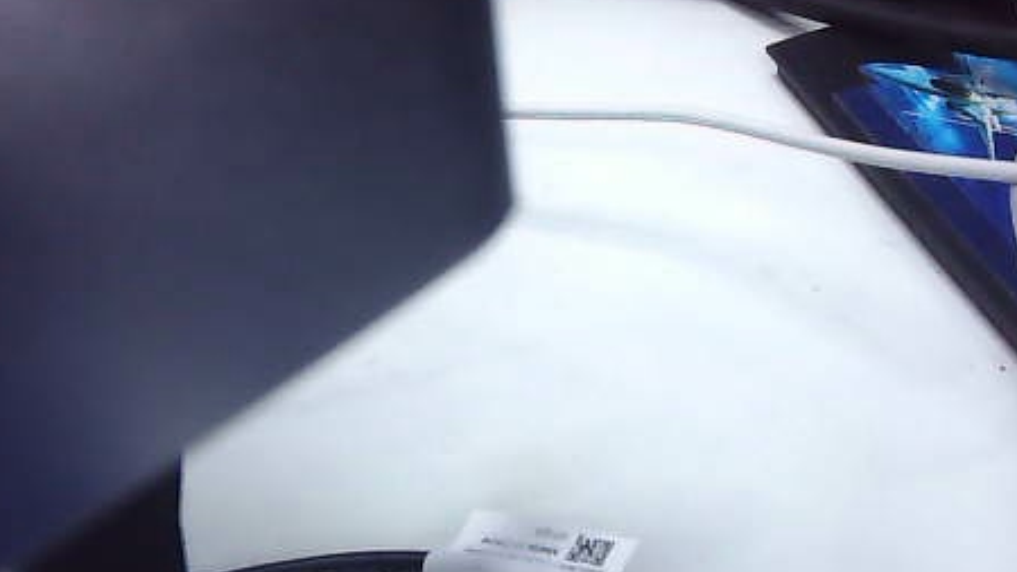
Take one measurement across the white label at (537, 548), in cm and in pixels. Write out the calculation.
Actual span ≈ 3.5 cm
Opposite edges: (452, 542), (632, 556)
Span in pixels = √((632 − 452)² + (556 − 542)²) = 181 px
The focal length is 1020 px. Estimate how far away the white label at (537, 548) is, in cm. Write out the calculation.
Distance from the camera = focal length × actual span ÷ span in pixels = 1020 × 3.5 ÷ 181 = 19.7 cm
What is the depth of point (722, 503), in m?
0.217
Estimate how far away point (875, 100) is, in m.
0.280
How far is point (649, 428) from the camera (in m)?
0.230
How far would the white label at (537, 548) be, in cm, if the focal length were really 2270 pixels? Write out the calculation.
Distance from the camera = focal length × actual span ÷ span in pixels = 2270 × 3.5 ÷ 181 = 43.9 cm
